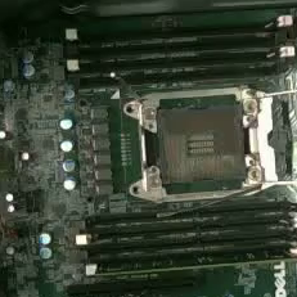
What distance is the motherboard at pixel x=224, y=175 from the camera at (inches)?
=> 14.0 inches.
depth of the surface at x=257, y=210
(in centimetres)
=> 35.6 centimetres.
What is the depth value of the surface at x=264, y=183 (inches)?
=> 14.0 inches.
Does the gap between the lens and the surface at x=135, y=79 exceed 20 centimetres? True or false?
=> True.
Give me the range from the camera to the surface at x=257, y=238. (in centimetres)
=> 35.5 centimetres.
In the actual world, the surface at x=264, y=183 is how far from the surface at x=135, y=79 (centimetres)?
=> 11.4 centimetres.
